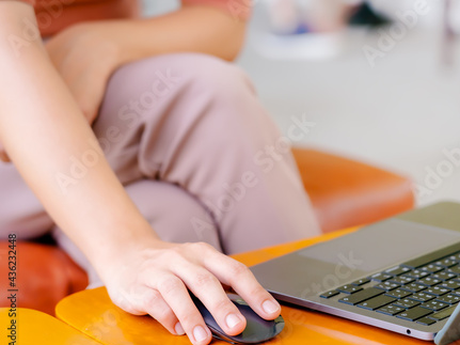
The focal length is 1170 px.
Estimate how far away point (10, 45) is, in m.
1.38
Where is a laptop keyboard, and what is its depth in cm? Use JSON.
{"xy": [423, 281], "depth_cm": 117.0}
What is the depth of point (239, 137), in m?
1.55
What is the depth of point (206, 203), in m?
1.57
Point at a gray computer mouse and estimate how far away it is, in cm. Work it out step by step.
Pixel: (251, 329)
Edges: (194, 303), (281, 331)
Apparent size = sqrt((281 - 194)^2 + (331 - 303)^2) = 91 px
Real size ≈ 8.5 cm
Distance = focal length * real size / apparent size = 1170 * 8.5 / 91 = 109.3 cm
